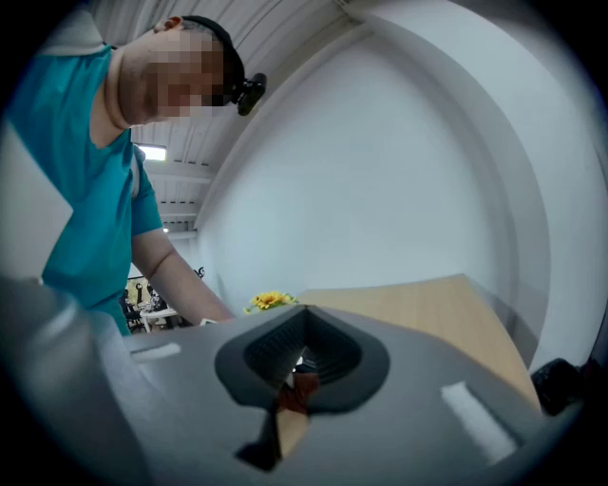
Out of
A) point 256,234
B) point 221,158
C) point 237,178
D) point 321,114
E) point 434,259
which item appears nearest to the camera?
point 434,259

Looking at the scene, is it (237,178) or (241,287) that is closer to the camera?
(237,178)

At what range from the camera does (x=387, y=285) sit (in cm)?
71.1

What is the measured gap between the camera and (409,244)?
0.626 m

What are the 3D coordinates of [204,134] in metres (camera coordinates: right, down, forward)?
(-1.413, -1.484, 1.499)

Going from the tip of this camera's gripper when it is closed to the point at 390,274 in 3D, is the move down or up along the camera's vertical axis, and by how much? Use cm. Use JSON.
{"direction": "down", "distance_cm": 13.8}

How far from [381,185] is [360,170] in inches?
6.04

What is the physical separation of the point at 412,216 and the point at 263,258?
1.338 m

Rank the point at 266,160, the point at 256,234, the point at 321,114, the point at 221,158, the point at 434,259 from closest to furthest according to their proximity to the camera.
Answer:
the point at 434,259 → the point at 321,114 → the point at 266,160 → the point at 256,234 → the point at 221,158

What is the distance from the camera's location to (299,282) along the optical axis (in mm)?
1163

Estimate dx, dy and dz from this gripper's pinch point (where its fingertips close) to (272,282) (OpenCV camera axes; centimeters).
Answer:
(-33.4, 38.8, 131.6)

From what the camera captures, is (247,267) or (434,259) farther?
(247,267)

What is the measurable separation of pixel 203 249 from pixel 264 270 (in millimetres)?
2946

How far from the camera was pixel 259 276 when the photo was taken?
5.139ft

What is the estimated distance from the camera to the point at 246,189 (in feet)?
5.159

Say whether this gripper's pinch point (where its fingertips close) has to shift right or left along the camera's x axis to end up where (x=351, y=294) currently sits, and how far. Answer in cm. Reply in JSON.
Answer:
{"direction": "right", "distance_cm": 26.2}

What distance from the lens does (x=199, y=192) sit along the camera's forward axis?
112.44 inches

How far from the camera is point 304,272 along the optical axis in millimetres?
1117

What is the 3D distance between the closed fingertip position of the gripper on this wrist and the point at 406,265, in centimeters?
75.8

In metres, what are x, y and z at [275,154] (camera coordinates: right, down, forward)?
(-0.279, -0.788, 1.194)

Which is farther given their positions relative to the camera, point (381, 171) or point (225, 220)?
point (225, 220)

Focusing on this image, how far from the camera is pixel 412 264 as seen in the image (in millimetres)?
623

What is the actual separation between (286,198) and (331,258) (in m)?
0.608

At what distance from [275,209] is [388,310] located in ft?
3.699

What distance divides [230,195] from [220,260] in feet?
4.179

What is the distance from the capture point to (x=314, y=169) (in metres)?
0.947

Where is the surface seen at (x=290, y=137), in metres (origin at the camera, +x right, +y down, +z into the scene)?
(-0.127, -0.867, 1.059)
